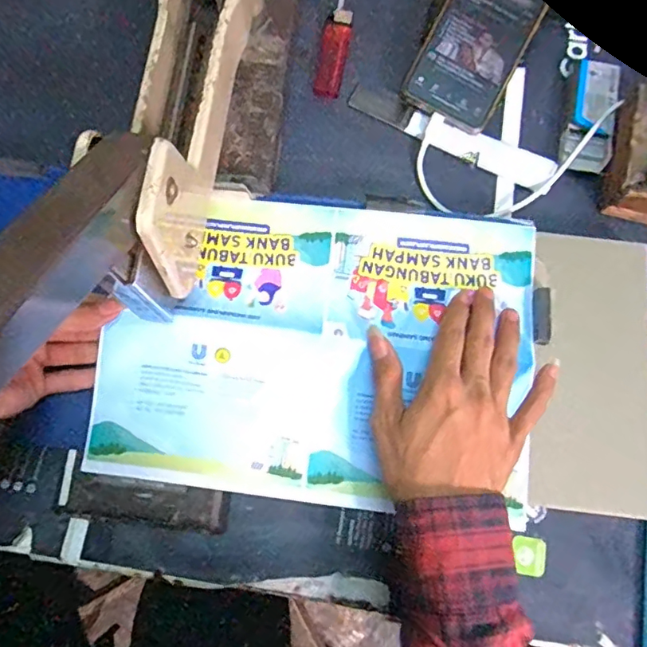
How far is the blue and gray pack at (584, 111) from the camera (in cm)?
44.7
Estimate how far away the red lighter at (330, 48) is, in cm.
46.0
